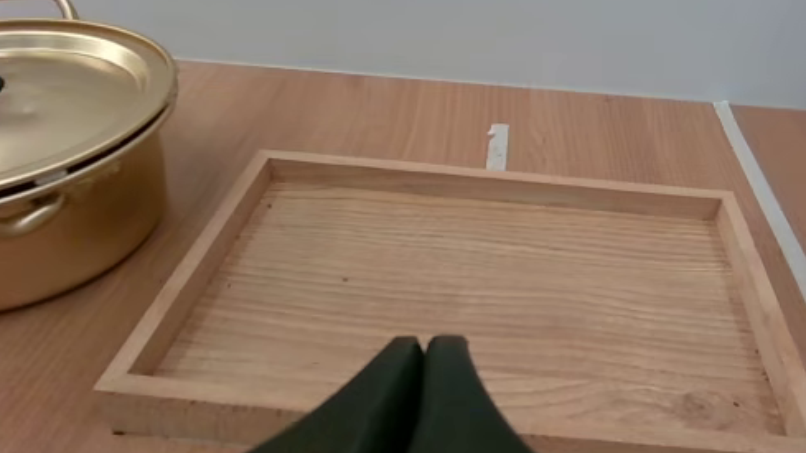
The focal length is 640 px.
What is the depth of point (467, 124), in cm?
43.1
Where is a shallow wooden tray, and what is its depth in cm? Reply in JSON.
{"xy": [615, 307], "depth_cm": 29.1}
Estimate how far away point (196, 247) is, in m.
0.28
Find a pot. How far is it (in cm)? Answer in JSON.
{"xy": [73, 98], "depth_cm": 28.7}
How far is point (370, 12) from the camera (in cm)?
45.4
